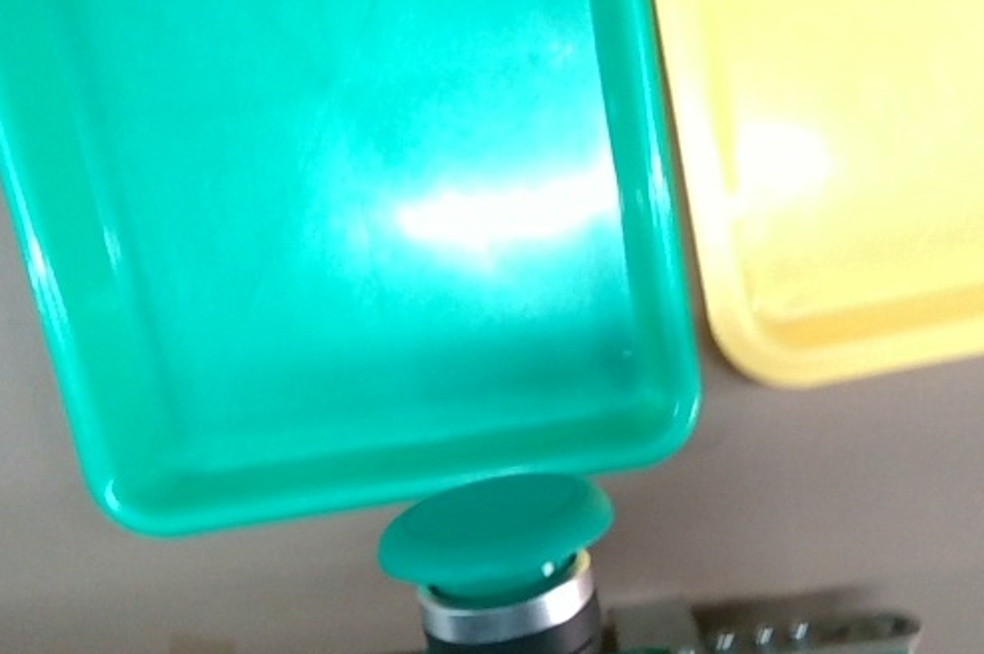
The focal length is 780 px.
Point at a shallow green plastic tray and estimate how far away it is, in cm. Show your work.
Position in the image: (362, 232)
Edge pixels: (18, 241), (664, 157)
Size in pixels = sqrt((664 - 18)^2 + (241 - 157)^2) = 651 px
Actual size ≈ 24.8 cm
Distance from the camera = focal length * actual size / size in pixels = 780 * 24.8 / 651 = 29.7 cm
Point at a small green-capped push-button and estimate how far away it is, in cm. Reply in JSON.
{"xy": [499, 535], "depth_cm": 13.2}
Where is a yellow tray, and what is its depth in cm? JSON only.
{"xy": [959, 152], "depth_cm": 32.1}
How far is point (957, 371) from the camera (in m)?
0.340
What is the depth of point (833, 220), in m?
0.325
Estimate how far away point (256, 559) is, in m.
0.347
